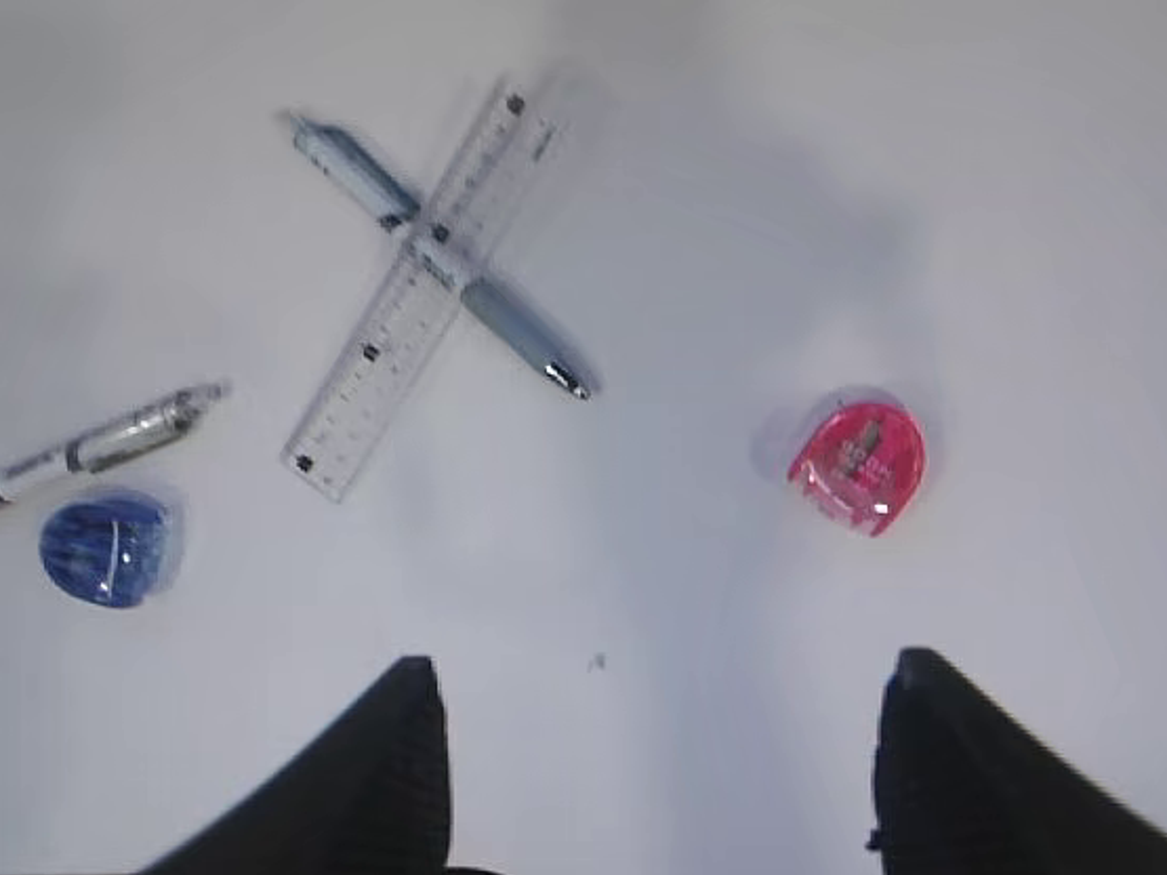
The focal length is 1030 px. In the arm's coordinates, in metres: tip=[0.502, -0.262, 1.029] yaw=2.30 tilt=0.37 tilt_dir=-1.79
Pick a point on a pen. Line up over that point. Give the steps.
Pen: pixel (162, 421)
Where the gripper would land: (790, 461)
Gap right in the picture ≈ -0.227 m
Gap up in the picture ≈ 0.008 m
Picture right, in the arm's axes = (cos(yaw), sin(yaw)) = (cos(2.30), sin(2.30)) = (-0.666, 0.746)
Picture up, in the arm's axes = (-sin(yaw), cos(yaw)) = (-0.746, -0.666)
Move = gap right × picture right + gap up × picture up = -0.227 × (-0.666, 0.746) + 0.008 × (-0.746, -0.666) = (0.145, -0.175) m
Goal = tip + move = (0.502, -0.262) + (0.145, -0.175) = (0.647, -0.437) m
Length of the move = √(0.145² + (-0.175)²) = 0.227 m
Lined up to begin with (within 0.02 m)? 0.227 ≥ 0.02, so no
